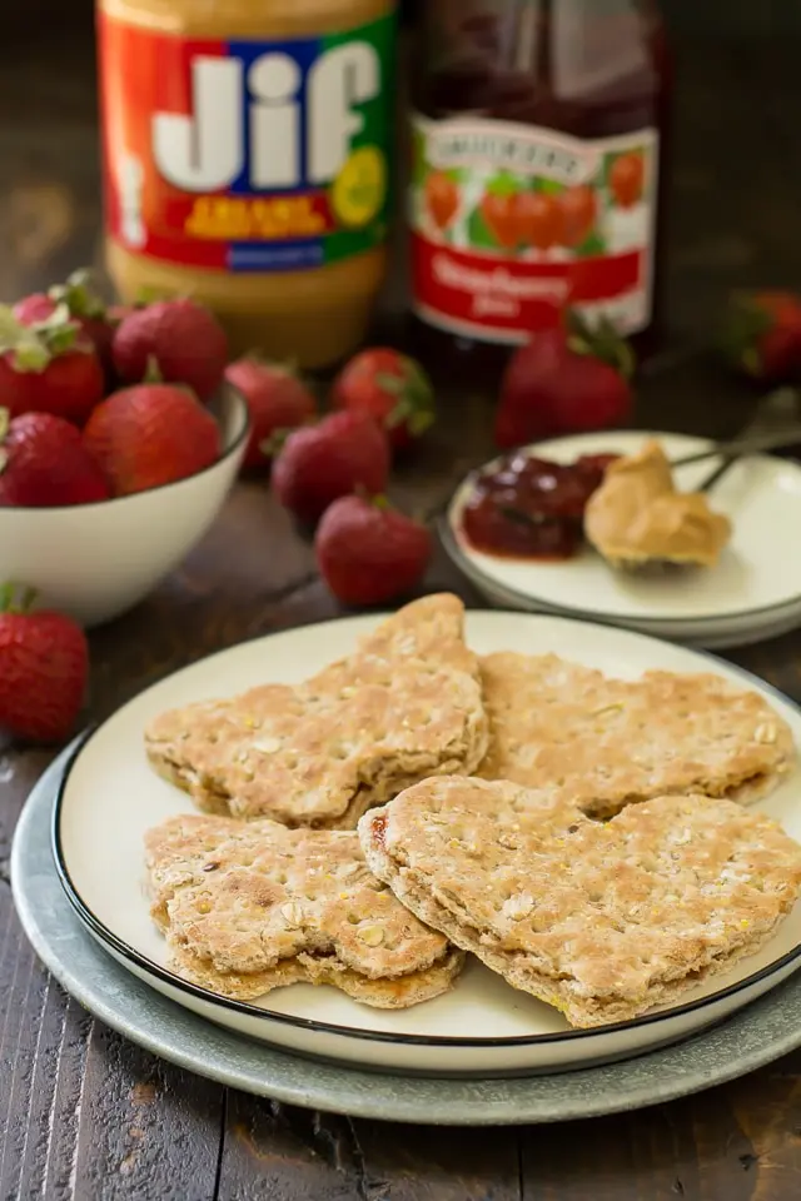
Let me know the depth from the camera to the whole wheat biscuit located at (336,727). The camera is 0.554 meters from the whole wheat biscuit located at (336,727).
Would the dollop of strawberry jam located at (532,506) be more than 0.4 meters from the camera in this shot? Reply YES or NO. YES.
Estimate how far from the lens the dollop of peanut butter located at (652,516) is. Its depth is about 0.643 meters.
